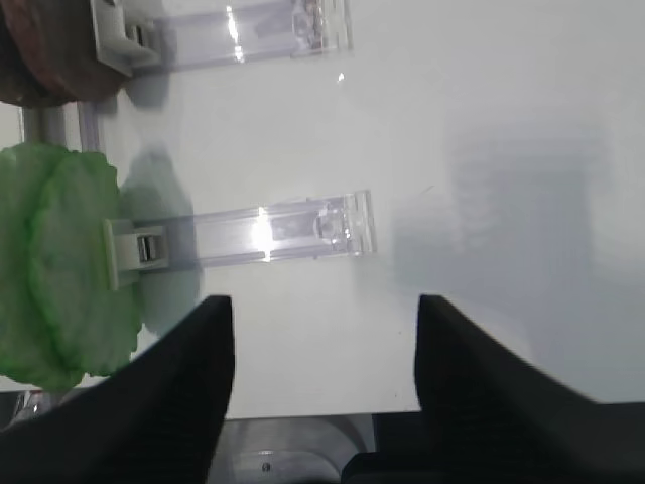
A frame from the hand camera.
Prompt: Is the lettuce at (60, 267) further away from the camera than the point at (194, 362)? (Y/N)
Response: Y

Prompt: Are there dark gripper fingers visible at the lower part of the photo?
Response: Yes, there are.

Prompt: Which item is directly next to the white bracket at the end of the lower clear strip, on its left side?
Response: The green, leaf-like item is directly to the left of that white bracket.

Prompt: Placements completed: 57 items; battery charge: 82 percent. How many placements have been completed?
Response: A total of 57 items have been placed.

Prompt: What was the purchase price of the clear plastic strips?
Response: The price of the clear plastic strips cannot be determined from the photo.

